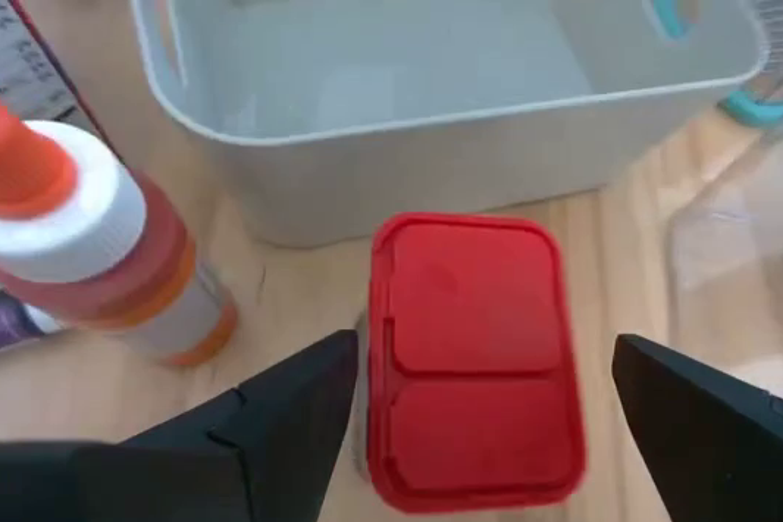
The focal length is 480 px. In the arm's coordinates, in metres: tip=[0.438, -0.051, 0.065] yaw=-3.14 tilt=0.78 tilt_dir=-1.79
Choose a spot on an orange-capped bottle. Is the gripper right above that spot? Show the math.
Orange-capped bottle: at (85, 234)
Going straight down, the gripper lands at: (496, 348)
Gap right in the picture ≈ -0.080 m
Gap up in the picture ≈ 0.012 m
Picture right, in the arm's axes = (cos(yaw), sin(yaw)) = (cos(-3.14), sin(-3.14)) = (-1.000, -0.002)
Picture up, in the arm's axes = (-sin(yaw), cos(yaw)) = (0.002, -1.000)
Move = gap right × picture right + gap up × picture up = -0.080 × (-1.000, -0.002) + 0.012 × (0.002, -1.000) = (0.080, -0.012) m
New position = tip + move = (0.438, -0.051) + (0.080, -0.012) = (0.518, -0.063) m
Length of the move = √(0.080² + (-0.012)²) = 0.081 m
Lined up (within 0.02 m)? 0.081 ≥ 0.02, so no
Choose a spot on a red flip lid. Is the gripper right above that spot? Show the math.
Red flip lid: at (476, 353)
Going straight down, the gripper lands at: (496, 348)
Gap right in the picture ≈ -0.005 m
Gap up in the picture ≈ -0.002 m
Picture right, in the arm's axes = (cos(yaw), sin(yaw)) = (cos(-3.14), sin(-3.14)) = (-1.000, -0.002)
Picture up, in the arm's axes = (-sin(yaw), cos(yaw)) = (0.002, -1.000)
Move = gap right × picture right + gap up × picture up = -0.005 × (-1.000, -0.002) + (-0.002) × (0.002, -1.000) = (0.005, 0.002) m
New position = tip + move = (0.438, -0.051) + (0.005, 0.002) = (0.443, -0.049) m
Length of the move = √(0.005² + 0.002²) = 0.005 m
Lined up (within 0.02 m)? 0.005 < 0.02, so yes
